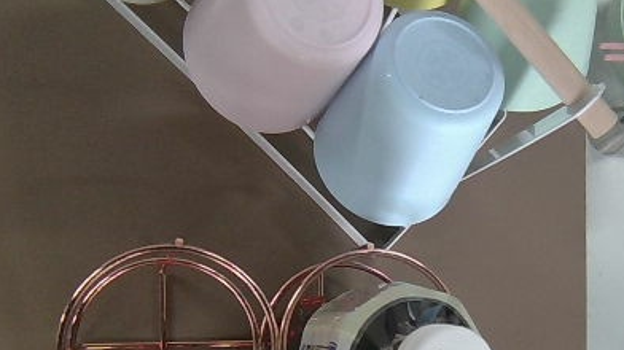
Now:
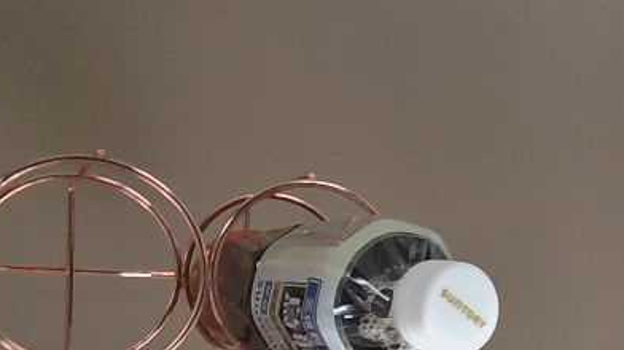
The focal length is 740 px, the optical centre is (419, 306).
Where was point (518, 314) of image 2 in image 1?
out of view
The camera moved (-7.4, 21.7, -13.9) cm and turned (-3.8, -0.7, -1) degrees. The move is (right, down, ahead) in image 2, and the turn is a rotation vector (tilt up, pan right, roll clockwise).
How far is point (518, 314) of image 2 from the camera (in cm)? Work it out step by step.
Same point in image 1: out of view, so can't triangulate
Depth ≈ 61.3 cm
